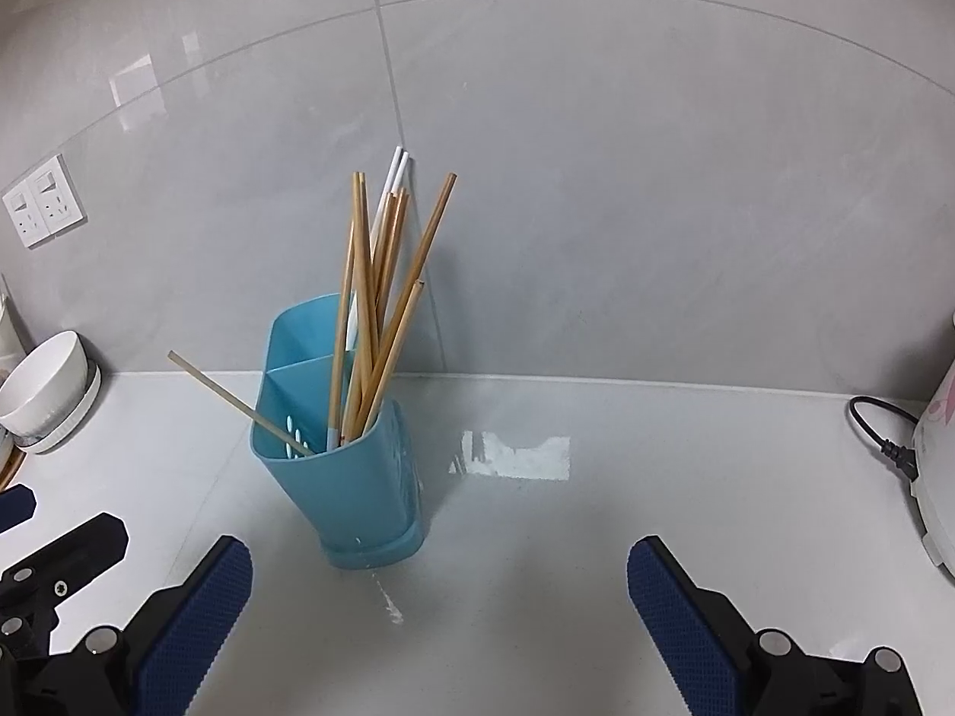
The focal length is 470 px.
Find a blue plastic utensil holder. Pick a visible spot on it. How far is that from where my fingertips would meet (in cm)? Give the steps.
Where the fingertips would meet: pixel (447, 544), depth ~ 12.9 cm
Blue plastic utensil holder: pixel (358, 493), depth ~ 26.0 cm
Forward = object depth - fingertip depth = 26.0 - 12.9 = 13.1 cm
Right of the fingertips ~ -4.9 cm
Down from the fingertips ~ 0.7 cm
Straight-line distance = sqrt(forward**2 + right**2 + down**2) = sqrt(13.1**2 + (-4.9)**2 + 0.7**2) = 14.0 cm
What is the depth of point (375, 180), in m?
0.31
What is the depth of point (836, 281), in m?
0.27
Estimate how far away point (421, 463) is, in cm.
38.2
